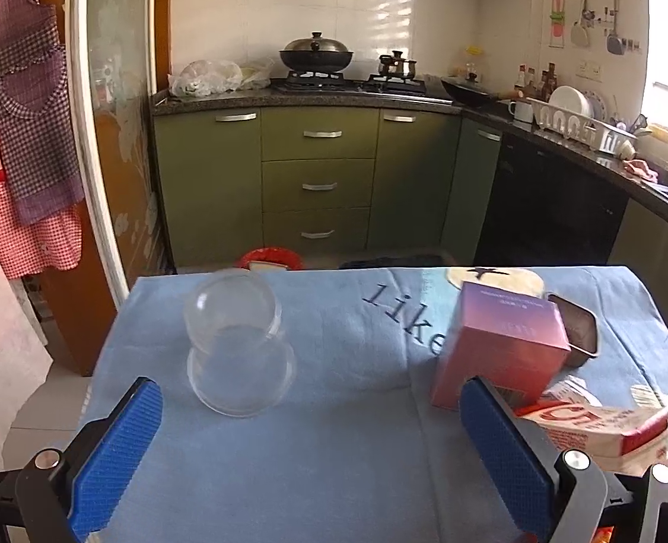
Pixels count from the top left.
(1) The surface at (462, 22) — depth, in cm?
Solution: 165.6
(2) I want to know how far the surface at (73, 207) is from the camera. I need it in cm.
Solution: 69.4
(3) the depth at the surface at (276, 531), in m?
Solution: 0.161
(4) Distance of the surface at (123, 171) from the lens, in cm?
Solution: 87.5
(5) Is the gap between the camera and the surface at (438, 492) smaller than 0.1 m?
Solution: No.
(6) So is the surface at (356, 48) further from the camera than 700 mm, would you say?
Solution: Yes.
